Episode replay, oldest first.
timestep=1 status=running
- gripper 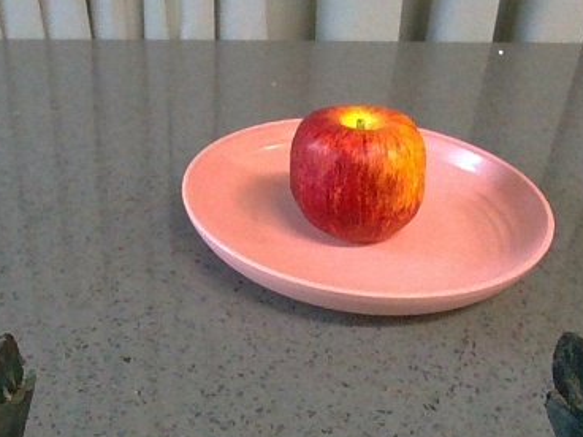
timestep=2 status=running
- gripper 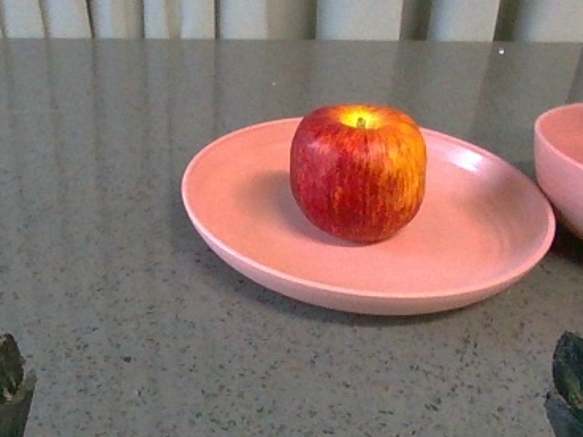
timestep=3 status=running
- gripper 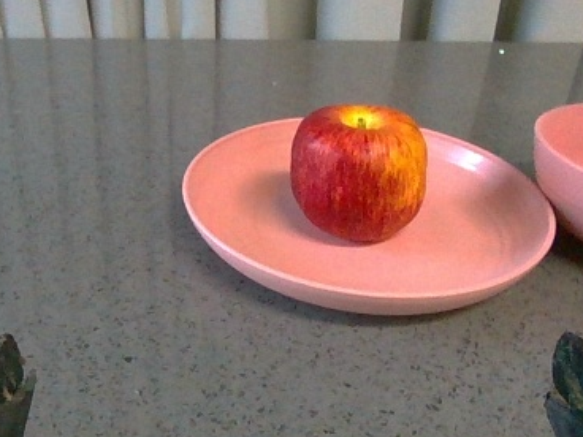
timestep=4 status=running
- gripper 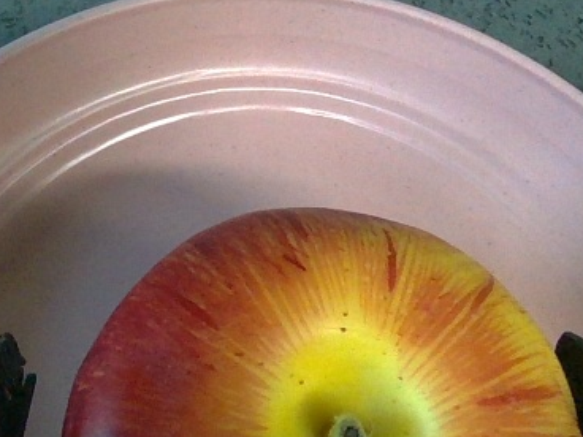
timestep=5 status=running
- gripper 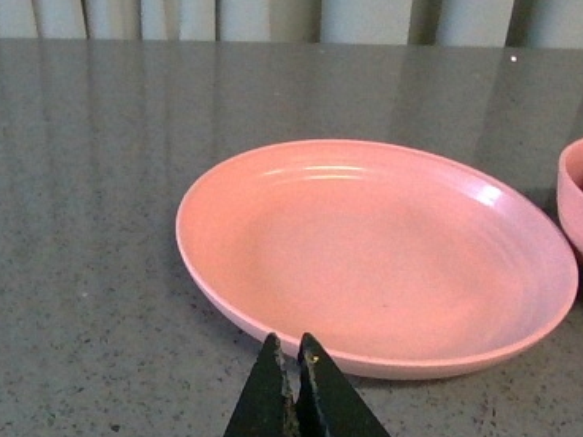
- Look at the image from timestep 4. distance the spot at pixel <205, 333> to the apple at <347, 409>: 1.9 centimeters
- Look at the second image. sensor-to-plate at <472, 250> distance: 33.6 centimeters
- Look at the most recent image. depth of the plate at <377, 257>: 33.9 centimeters
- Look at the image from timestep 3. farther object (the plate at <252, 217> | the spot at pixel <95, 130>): The spot at pixel <95, 130>
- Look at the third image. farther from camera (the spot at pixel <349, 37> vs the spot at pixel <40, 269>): The spot at pixel <349, 37>
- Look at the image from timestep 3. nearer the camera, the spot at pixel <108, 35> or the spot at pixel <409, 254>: The spot at pixel <409, 254>
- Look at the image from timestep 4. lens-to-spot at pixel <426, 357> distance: 7.8 centimeters
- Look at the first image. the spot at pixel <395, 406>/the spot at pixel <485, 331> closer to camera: The spot at pixel <395, 406>
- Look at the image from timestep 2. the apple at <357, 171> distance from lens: 30.0 centimeters
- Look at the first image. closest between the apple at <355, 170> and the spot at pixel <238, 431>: The spot at pixel <238, 431>
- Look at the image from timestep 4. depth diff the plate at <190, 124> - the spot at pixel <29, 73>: 2.0 centimeters
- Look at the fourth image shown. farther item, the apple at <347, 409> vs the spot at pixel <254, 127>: The spot at pixel <254, 127>
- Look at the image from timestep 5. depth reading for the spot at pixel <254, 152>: 38.4 centimeters
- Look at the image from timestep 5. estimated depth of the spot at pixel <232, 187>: 36.2 centimeters
